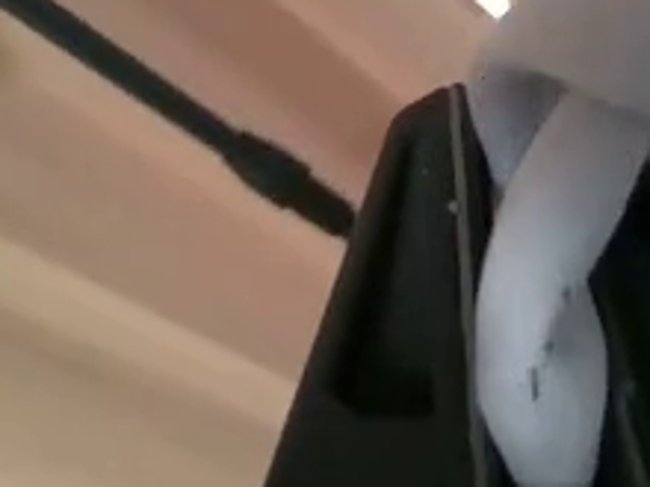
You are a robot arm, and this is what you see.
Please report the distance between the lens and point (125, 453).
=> Around 1027 mm.
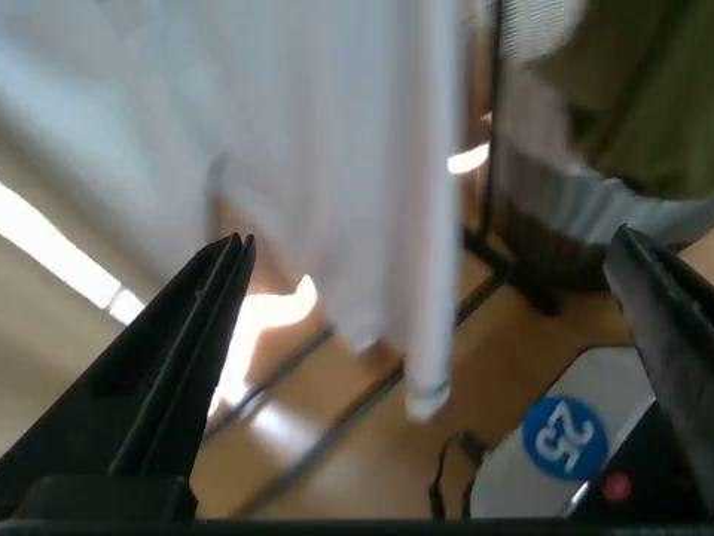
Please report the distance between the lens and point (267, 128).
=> Around 339 mm.
